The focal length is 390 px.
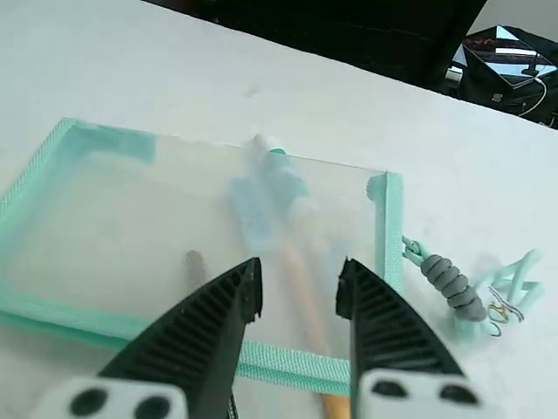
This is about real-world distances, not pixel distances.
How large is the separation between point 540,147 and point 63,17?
20.63 inches

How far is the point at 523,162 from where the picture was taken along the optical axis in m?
0.40

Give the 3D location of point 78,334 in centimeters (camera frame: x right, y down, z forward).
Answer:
(-10.8, 6.4, 20.3)

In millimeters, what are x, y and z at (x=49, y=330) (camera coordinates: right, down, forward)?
(-122, 62, 201)

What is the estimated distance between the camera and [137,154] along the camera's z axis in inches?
11.65

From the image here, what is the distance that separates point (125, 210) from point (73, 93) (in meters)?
0.14

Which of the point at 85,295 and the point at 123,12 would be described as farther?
the point at 123,12

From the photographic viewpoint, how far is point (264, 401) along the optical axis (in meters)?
0.21

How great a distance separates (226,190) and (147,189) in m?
0.05

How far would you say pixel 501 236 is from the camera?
317 millimetres

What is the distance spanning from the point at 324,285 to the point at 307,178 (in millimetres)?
98

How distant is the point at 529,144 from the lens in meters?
0.42

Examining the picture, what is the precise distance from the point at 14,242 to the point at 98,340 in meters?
0.08

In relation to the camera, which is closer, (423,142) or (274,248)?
(274,248)

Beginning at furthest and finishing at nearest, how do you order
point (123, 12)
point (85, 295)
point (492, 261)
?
point (123, 12)
point (492, 261)
point (85, 295)

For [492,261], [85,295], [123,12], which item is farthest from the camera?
[123,12]

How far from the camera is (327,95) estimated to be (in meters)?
0.41

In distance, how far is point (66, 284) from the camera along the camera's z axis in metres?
0.22

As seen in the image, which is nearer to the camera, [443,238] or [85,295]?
[85,295]

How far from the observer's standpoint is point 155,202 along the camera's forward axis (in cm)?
26.8

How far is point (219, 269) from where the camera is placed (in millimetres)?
244

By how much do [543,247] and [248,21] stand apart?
689 mm

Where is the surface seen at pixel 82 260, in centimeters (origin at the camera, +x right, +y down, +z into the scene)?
(-11.9, 2.9, 22.9)
